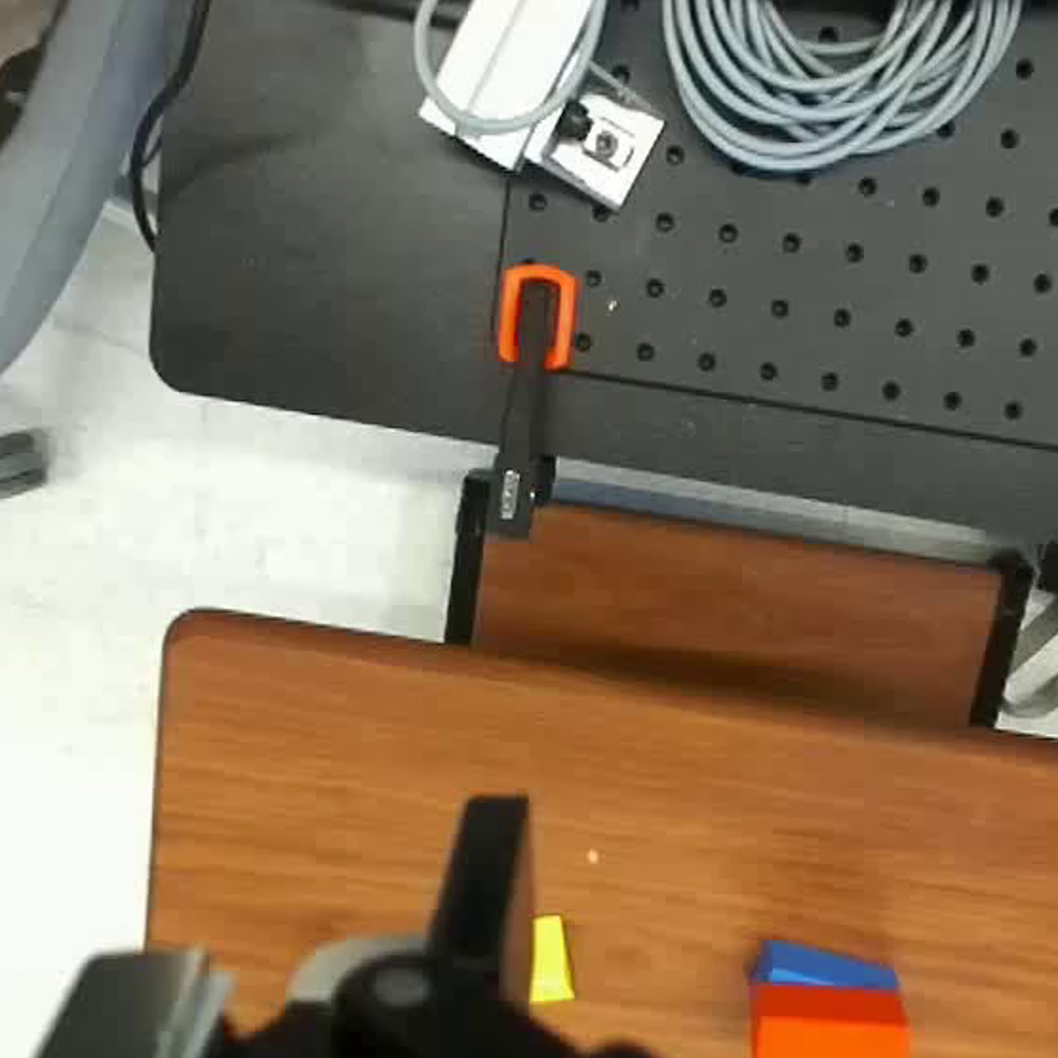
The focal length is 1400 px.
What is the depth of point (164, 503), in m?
1.352
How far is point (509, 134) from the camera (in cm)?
53.8
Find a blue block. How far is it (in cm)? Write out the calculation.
Pixel: (796, 963)
Opposite edges: (756, 960), (889, 969)
Apparent span = √((889 - 756)² + (969 - 960)²) = 133 px
Actual span ≈ 6.1 cm
Distance from the camera = focal length × actual span / apparent span = 1400 × 6.1 / 133 = 64.2 cm
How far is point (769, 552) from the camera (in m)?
1.231
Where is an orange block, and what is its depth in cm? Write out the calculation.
Pixel: (828, 1036)
Opposite edges: (753, 1031), (908, 1042)
Apparent span = √((908 - 753)² + (1042 - 1031)²) = 155 px
Actual span ≈ 6.5 cm
Distance from the camera = focal length × actual span / apparent span = 1400 × 6.5 / 155 = 58.7 cm
